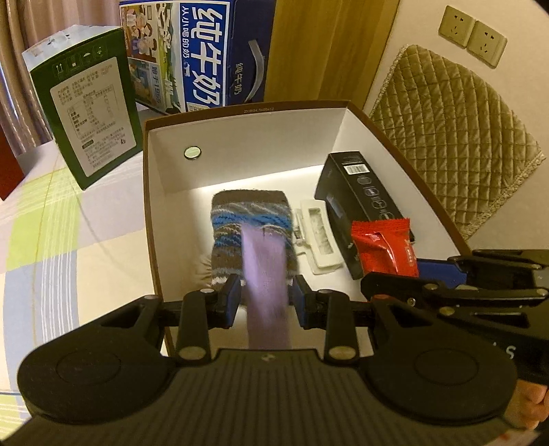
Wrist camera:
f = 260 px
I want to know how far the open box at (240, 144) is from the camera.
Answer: About 11.3 in from the camera.
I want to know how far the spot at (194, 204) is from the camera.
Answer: About 12.1 in from the camera.
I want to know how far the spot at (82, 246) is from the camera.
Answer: About 10.1 in from the camera.
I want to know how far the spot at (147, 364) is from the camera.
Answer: About 2.0 in from the camera.
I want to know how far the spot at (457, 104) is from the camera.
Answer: About 15.6 in from the camera.
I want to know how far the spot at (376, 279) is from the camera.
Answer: About 5.6 in from the camera.
